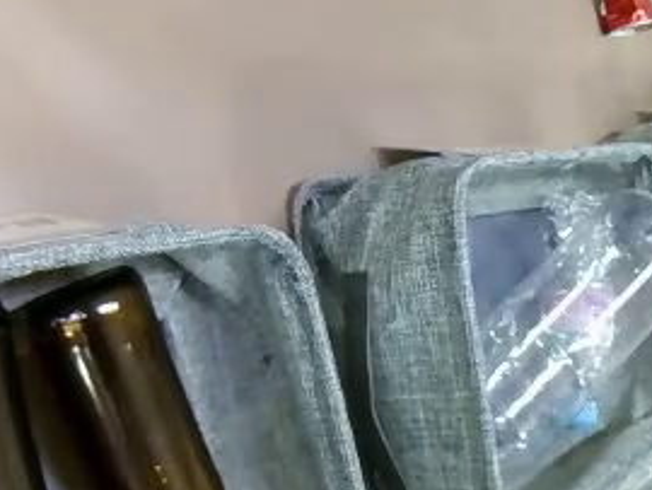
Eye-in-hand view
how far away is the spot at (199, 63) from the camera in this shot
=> 18.4 inches.
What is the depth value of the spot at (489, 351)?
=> 22.3 inches.
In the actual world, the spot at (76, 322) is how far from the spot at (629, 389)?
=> 18.2 inches.
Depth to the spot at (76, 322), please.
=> 12.7 inches.
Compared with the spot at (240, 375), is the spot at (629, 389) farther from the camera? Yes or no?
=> Yes.
